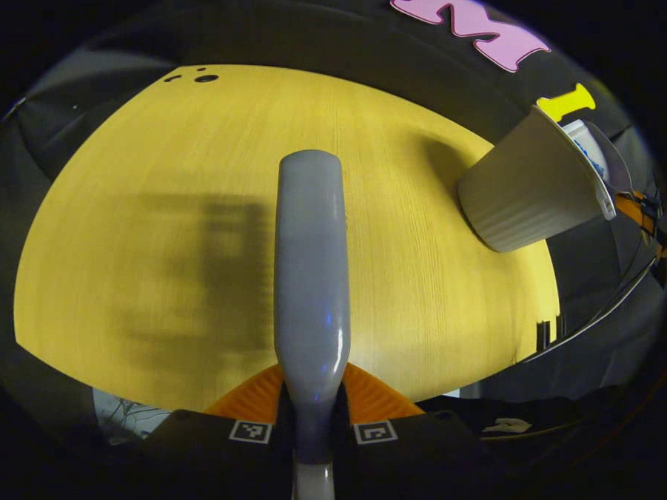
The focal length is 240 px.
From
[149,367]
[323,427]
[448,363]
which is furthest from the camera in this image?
[448,363]

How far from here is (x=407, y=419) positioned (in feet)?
0.22

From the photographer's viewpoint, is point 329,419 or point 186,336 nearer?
point 329,419

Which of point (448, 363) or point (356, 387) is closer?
point (356, 387)

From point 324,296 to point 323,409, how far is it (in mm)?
61

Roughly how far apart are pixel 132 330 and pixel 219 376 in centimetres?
9.5

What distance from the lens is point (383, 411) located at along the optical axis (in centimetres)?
7.8

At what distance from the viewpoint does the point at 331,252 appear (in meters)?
0.11

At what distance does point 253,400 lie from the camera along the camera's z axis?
8.2 centimetres

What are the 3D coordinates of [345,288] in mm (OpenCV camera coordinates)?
(5, 20, 106)

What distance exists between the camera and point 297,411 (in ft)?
0.28

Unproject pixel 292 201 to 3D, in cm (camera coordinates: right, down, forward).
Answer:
(-2.0, -2.7, 11.2)

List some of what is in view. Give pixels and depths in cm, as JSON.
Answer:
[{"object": "grey plastic broom handle", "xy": [312, 268], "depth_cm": 10.3}]

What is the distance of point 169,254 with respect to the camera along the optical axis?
0.593ft

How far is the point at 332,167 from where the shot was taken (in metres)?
0.12

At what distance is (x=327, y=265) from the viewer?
10.5 cm

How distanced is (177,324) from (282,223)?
0.15m

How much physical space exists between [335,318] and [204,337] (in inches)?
5.50
